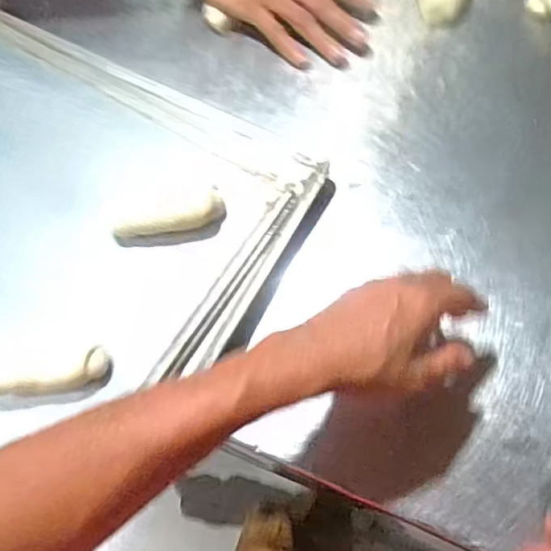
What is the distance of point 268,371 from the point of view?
33.7 cm

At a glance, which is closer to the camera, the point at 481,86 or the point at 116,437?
the point at 116,437

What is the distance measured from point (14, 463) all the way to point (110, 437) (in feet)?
0.153

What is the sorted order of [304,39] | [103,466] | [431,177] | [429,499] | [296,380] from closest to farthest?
[103,466]
[296,380]
[429,499]
[431,177]
[304,39]

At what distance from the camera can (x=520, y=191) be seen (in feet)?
1.689

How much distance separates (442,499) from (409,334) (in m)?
0.165

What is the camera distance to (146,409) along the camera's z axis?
329mm

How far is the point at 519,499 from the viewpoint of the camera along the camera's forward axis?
0.430 metres

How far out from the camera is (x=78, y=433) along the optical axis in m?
0.315

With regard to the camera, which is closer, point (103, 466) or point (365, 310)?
point (103, 466)

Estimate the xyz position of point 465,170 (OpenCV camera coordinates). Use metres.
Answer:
(0.175, -0.096, 0.530)

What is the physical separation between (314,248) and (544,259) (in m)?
0.200

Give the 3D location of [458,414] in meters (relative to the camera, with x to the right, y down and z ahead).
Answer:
(0.147, 0.112, 0.454)

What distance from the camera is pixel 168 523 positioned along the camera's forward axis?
3.969 ft

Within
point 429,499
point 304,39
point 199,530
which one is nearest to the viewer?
point 429,499

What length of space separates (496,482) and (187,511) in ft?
3.001

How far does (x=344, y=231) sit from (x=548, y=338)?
19.6 centimetres

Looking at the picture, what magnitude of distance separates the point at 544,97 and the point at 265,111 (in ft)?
0.881

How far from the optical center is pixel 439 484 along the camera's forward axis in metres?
0.444

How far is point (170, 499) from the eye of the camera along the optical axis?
1.222 m

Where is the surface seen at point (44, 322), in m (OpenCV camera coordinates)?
(-0.229, 0.048, 0.594)

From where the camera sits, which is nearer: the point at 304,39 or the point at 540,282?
the point at 540,282

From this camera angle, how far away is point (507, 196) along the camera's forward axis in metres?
0.514
